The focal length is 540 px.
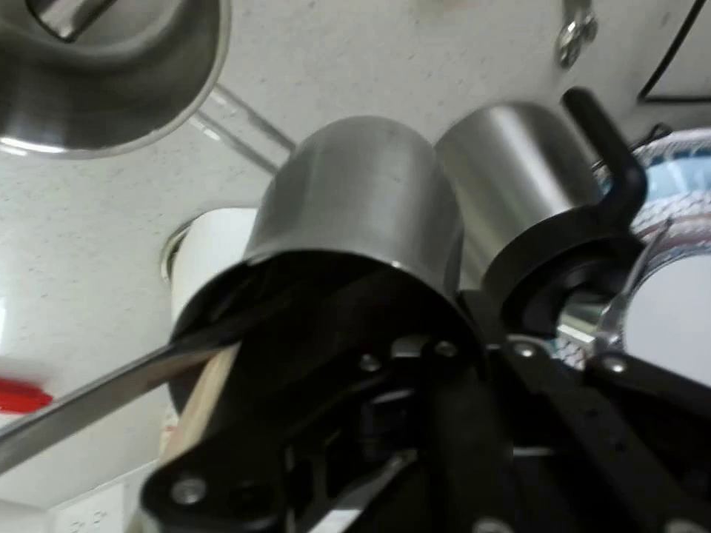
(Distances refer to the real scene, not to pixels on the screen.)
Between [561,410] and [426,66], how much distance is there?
1.338ft

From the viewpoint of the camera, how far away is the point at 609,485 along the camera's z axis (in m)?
0.078

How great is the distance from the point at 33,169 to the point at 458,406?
43.4cm

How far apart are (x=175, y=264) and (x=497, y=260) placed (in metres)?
0.298

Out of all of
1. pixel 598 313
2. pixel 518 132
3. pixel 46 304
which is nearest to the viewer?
pixel 598 313

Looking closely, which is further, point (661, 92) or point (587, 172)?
point (661, 92)

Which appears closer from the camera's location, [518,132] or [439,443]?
[439,443]

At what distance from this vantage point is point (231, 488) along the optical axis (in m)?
0.084

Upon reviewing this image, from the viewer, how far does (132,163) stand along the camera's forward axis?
1.457 feet

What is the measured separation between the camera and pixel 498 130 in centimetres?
48.9

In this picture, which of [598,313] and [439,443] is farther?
[598,313]

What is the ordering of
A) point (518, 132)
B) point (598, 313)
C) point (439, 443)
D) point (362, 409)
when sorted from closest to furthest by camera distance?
point (439, 443)
point (362, 409)
point (598, 313)
point (518, 132)

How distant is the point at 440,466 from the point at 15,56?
1.256 ft

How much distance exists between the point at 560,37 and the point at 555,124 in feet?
0.244

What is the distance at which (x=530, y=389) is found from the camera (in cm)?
10.8

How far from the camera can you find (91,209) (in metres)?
0.464

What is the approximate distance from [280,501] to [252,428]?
15 millimetres

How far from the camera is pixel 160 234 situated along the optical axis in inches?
19.90

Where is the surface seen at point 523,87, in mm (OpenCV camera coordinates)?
(155, -165, 501)

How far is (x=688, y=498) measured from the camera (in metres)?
0.074

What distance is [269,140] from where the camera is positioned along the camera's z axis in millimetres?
465

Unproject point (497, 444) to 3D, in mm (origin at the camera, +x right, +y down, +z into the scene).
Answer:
(23, 29, 88)

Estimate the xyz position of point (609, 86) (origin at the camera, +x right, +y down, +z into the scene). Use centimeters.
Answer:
(24.4, -17.3, 52.5)
